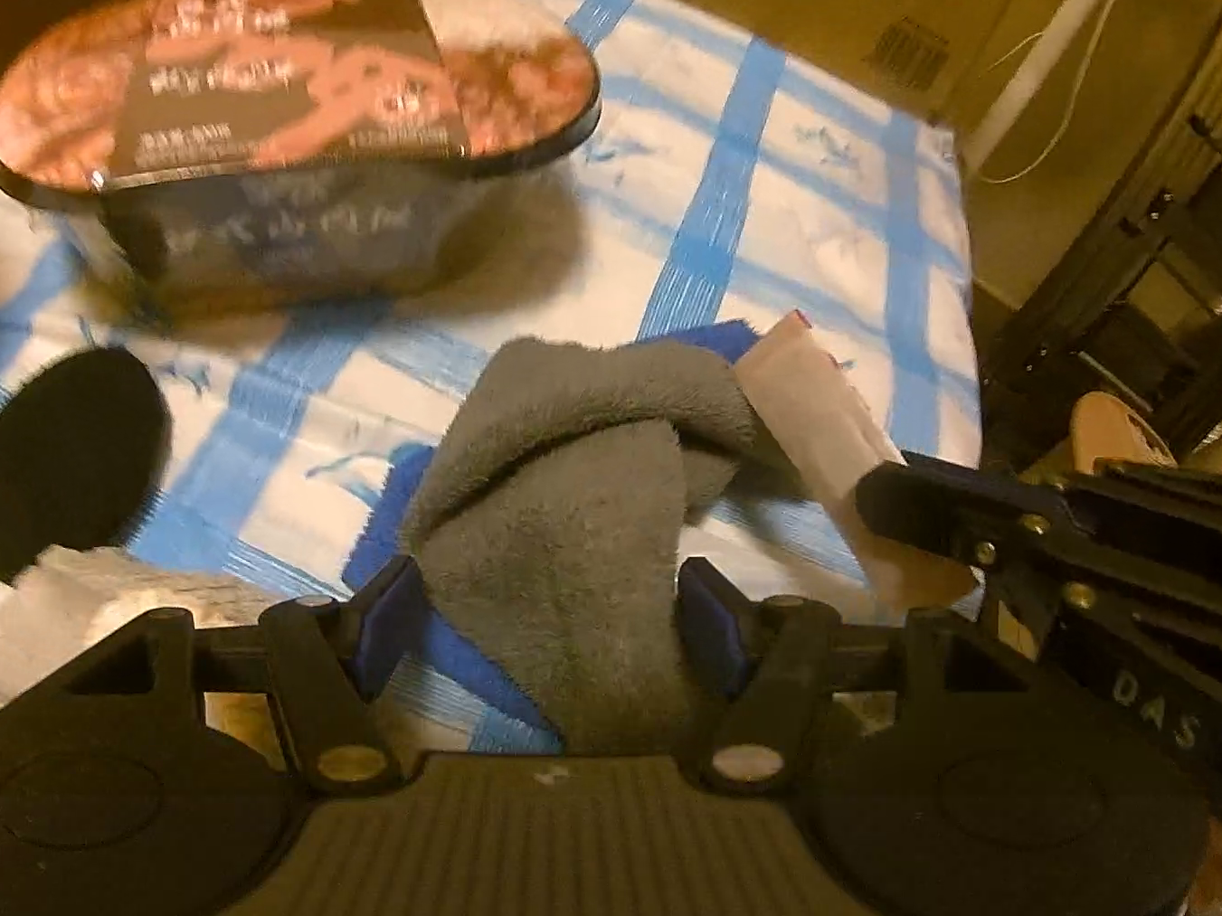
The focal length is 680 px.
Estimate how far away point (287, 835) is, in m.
0.05
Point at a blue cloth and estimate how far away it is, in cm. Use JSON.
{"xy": [468, 658], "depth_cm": 17.7}
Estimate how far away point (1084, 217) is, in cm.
79.3
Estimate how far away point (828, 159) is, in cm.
37.5
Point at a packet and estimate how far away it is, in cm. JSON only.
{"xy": [829, 448], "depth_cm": 16.3}
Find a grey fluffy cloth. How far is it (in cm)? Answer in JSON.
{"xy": [568, 484], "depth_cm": 15.9}
